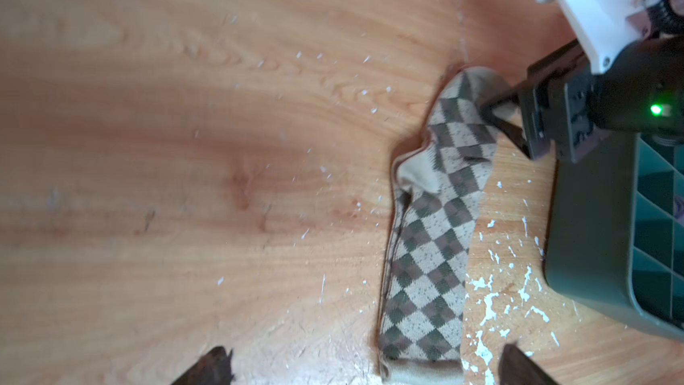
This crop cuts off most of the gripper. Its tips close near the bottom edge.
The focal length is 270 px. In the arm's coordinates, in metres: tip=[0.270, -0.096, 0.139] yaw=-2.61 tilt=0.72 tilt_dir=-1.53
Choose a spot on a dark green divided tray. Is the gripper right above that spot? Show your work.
Dark green divided tray: pixel (613, 270)
Where the gripper would land: (295, 302)
Gap right in the image ≈ 0.274 m
Gap up in the image ≈ 0.018 m
Image right, in the arm's axes = (cos(yaw), sin(yaw)) = (cos(-2.61), sin(-2.61)) = (-0.862, -0.507)
Image up, in the arm's axes = (-sin(yaw), cos(yaw)) = (0.507, -0.862)
Move = gap right * image right + gap up * image up = 0.274 * (-0.862, -0.507) + 0.018 * (0.507, -0.862) = (-0.227, -0.154) m
Target = tip + move = (0.270, -0.096) + (-0.227, -0.154) = (0.043, -0.250) m
Length of the move = sqrt((-0.227)^2 + (-0.154)^2) = 0.274 m
Lined up (within 0.02 m)? 0.274 >= 0.02, so no
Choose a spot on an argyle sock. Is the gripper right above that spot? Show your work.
Argyle sock: pixel (438, 175)
Where the gripper would land: (295, 302)
Gap right in the image ≈ 0.133 m
Gap up in the image ≈ 0.104 m
Image right, in the arm's axes = (cos(yaw), sin(yaw)) = (cos(-2.61), sin(-2.61)) = (-0.862, -0.507)
Image up, in the arm's axes = (-sin(yaw), cos(yaw)) = (0.507, -0.862)
Move = gap right * image right + gap up * image up = 0.133 * (-0.862, -0.507) + 0.104 * (0.507, -0.862) = (-0.062, -0.157) m
Target = tip + move = (0.270, -0.096) + (-0.062, -0.157) = (0.208, -0.253) m
Length of the move = sqrt((-0.062)^2 + (-0.157)^2) = 0.169 m
Lined up (within 0.02 m)? 0.169 >= 0.02, so no
